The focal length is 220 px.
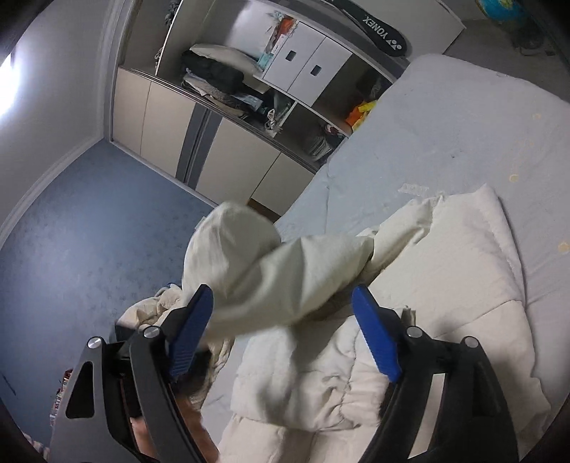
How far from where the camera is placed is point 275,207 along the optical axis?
1.887 metres

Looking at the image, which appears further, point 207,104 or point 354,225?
point 207,104

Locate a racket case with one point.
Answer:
(377, 25)

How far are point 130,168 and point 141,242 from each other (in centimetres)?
84.4

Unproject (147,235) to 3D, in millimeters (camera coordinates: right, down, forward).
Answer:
(-1164, 25, 1625)

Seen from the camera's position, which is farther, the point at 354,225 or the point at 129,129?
the point at 129,129

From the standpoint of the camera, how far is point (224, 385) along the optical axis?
1.932 feet

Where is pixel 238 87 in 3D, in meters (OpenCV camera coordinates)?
(-0.318, -1.028, 1.285)

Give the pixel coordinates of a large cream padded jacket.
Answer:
[445,291]

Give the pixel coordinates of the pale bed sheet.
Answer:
[445, 135]

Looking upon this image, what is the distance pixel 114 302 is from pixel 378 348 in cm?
181.7

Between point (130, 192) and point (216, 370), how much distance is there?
70.26 inches

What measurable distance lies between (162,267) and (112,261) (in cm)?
45.1

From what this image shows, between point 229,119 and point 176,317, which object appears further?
point 229,119

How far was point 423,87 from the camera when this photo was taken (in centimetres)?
40.2

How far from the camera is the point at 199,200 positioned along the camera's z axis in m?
2.059

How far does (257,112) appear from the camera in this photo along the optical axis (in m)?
1.483

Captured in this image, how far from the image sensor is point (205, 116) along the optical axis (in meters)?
1.420

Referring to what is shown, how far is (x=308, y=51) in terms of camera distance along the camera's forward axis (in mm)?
1002

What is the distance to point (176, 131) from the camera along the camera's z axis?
5.126 feet
